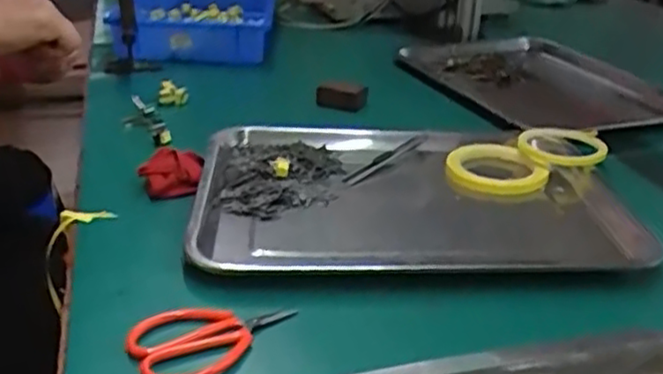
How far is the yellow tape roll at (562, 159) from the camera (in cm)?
75.5
